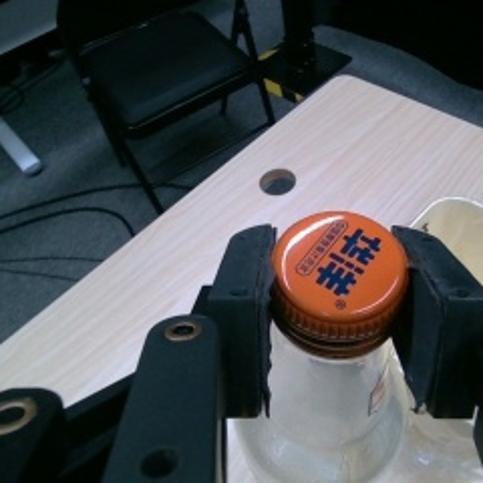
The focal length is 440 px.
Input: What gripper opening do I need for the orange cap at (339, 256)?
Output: 2.6 centimetres.
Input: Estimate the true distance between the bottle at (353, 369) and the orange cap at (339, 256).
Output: 2.5 centimetres.
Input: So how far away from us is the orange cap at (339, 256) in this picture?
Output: 9.1 centimetres.
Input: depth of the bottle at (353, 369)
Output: 9.5 centimetres.
